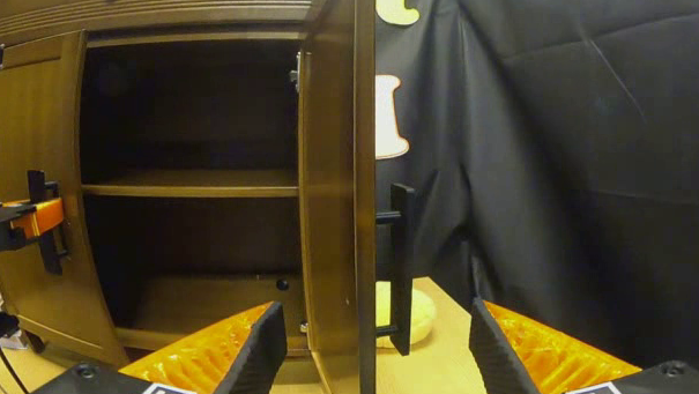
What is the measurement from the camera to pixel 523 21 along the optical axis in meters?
0.831

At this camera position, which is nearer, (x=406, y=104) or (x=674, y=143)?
(x=674, y=143)

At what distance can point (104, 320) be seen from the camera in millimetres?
424

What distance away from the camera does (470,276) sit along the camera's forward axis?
1120 mm

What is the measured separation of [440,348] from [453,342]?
3.4 centimetres

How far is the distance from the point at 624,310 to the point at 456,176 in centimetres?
72.7

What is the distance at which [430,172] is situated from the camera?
50.24 inches

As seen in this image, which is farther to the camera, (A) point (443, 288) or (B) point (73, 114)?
(A) point (443, 288)

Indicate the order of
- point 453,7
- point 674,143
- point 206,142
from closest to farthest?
point 674,143 → point 206,142 → point 453,7

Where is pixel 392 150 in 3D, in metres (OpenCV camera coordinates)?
(0.142, -0.174, 1.224)

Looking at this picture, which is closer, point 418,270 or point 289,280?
point 289,280

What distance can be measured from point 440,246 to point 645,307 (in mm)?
750

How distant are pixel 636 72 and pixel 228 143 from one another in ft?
2.786

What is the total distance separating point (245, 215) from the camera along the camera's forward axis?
0.823 metres

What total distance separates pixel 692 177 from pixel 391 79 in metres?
0.997

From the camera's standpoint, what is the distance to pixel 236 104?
2.317ft

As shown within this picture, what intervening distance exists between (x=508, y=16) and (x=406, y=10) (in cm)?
46.6

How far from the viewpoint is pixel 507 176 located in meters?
0.968

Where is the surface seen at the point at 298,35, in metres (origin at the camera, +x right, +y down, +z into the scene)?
(-0.066, -0.221, 0.412)

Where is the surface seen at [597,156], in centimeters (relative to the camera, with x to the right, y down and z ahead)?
(53.4, -8.4, 67.0)

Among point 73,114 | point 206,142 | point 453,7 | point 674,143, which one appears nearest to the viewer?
point 73,114

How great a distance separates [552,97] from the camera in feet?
2.547

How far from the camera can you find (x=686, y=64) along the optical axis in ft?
1.376
